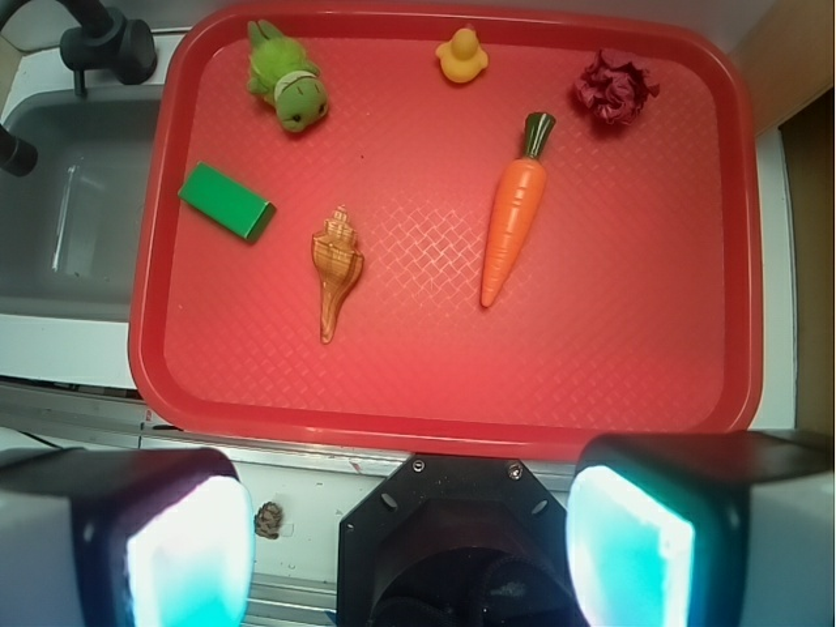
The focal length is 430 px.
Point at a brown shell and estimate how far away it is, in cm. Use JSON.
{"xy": [336, 268], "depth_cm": 27.3}
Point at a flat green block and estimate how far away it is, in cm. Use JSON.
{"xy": [225, 201], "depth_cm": 28.6}
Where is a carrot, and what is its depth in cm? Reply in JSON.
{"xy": [512, 216], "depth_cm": 27.6}
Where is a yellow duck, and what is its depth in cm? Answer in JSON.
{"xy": [460, 55], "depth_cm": 29.1}
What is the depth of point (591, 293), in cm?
28.6
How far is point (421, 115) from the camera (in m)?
0.302
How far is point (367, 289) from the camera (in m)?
0.291
